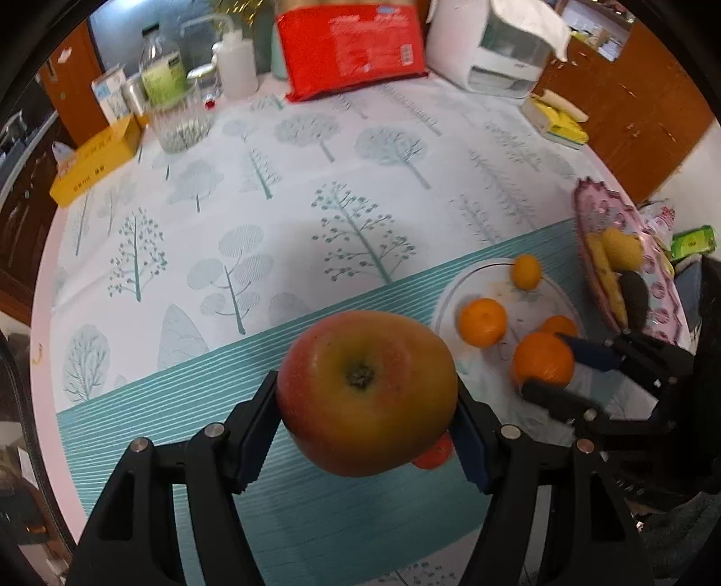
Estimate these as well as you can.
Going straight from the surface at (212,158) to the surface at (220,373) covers 26.2 centimeters.
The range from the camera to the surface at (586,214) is 26.0 centimeters.
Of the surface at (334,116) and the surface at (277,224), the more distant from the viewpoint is the surface at (334,116).
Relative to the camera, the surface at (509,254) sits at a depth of 26.0 centimeters.
